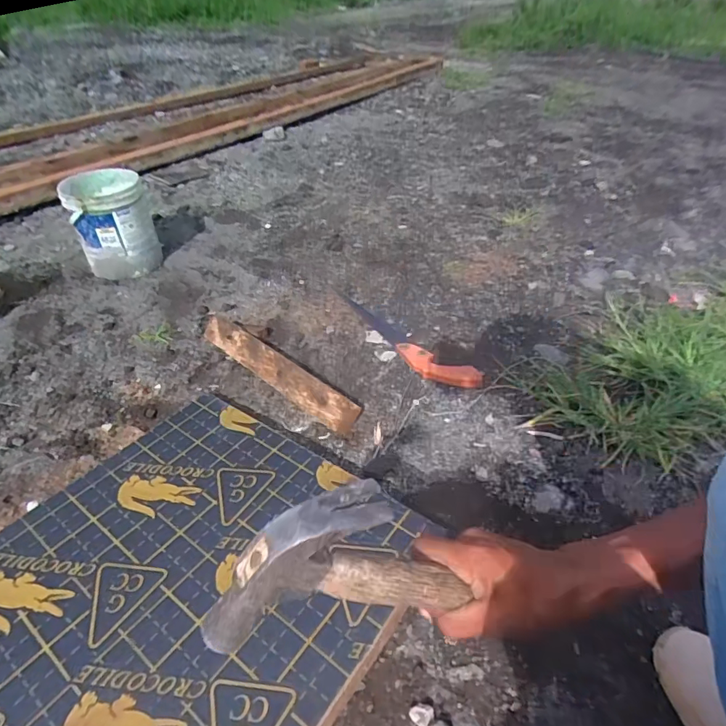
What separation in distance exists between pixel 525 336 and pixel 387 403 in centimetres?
34.6

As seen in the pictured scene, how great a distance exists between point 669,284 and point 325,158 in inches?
54.07

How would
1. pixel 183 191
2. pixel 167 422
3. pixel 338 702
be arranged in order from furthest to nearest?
pixel 183 191
pixel 167 422
pixel 338 702

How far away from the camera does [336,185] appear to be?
1.696 m

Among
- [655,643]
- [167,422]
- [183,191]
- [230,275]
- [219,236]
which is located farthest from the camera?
[183,191]

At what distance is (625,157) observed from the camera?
2.000m

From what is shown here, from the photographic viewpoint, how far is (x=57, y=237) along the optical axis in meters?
1.332

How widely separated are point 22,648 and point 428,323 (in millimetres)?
795

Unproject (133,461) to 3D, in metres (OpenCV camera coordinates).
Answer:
(-0.326, 0.139, 0.669)

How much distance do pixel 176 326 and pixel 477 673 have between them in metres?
0.815

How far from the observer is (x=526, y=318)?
1.029 meters

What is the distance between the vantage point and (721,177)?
5.847 ft

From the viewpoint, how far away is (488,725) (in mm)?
467

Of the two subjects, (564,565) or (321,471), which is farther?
(321,471)

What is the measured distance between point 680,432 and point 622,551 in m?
0.477

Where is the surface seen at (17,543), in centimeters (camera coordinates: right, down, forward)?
(-41.9, 21.9, 57.1)

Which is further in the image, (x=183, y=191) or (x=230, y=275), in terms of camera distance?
(x=183, y=191)

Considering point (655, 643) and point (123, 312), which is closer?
point (655, 643)

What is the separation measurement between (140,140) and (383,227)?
1148mm

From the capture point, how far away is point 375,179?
5.809 ft

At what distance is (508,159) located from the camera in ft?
6.673

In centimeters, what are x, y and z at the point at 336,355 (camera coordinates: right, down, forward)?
(-5.2, -1.4, 90.9)

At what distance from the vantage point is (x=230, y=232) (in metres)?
1.349
